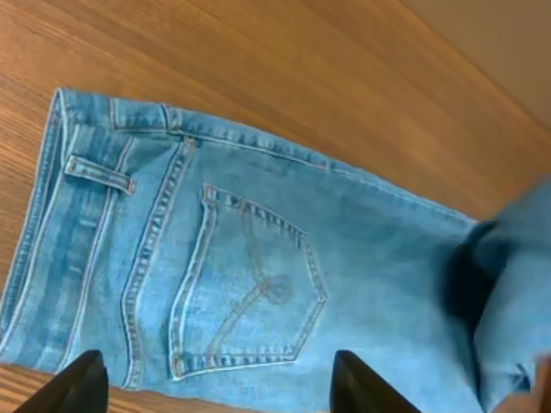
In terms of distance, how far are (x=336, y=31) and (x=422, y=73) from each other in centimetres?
13.1

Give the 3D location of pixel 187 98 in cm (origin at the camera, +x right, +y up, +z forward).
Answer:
(-7.4, 9.1, 39.7)

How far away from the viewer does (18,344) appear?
0.290 m

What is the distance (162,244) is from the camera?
34.6 centimetres

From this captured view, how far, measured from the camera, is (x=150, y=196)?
348mm

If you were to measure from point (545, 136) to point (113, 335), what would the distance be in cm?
65.8

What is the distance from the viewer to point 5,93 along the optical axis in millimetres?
314

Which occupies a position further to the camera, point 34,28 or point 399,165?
point 399,165

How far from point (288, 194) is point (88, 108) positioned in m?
0.182

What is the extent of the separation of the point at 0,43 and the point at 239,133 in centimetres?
19.3

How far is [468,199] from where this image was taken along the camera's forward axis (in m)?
0.594

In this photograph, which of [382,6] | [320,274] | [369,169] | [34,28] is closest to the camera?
[34,28]

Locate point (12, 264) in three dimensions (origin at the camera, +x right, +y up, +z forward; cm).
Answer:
(-17.3, -3.8, 29.9)

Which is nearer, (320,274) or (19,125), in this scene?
(19,125)

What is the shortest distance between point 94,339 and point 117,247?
0.210ft

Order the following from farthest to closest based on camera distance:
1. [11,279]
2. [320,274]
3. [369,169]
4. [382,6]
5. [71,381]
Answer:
[382,6] > [369,169] > [320,274] > [11,279] > [71,381]

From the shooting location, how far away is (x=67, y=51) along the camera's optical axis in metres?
0.344

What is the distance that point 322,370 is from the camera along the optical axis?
15.89 inches

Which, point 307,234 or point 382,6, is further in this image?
point 382,6

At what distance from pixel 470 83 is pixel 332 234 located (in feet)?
1.065

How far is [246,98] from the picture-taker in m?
0.432

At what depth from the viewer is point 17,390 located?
292mm

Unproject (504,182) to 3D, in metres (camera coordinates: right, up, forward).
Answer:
(0.288, 0.030, 0.641)
